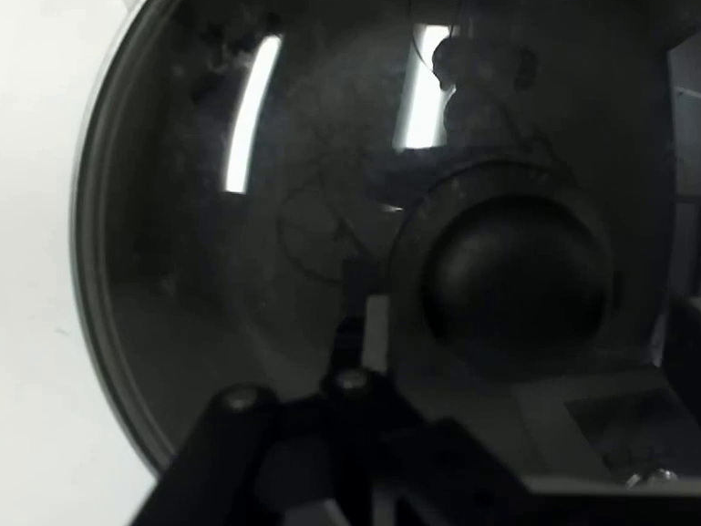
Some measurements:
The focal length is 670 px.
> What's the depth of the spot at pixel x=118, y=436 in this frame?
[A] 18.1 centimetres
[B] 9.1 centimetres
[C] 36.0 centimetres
C
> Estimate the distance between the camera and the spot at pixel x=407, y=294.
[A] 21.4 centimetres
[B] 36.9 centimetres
A
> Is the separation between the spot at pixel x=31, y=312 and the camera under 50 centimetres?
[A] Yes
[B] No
A
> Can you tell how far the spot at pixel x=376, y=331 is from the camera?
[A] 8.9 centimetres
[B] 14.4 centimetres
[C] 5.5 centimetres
B
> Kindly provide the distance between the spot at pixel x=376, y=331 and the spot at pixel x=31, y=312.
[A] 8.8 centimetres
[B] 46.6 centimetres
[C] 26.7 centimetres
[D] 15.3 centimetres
C
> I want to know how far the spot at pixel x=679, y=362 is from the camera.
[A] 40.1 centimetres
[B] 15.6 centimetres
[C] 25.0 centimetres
B
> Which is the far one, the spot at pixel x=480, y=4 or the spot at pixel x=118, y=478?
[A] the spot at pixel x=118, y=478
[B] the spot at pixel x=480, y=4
A
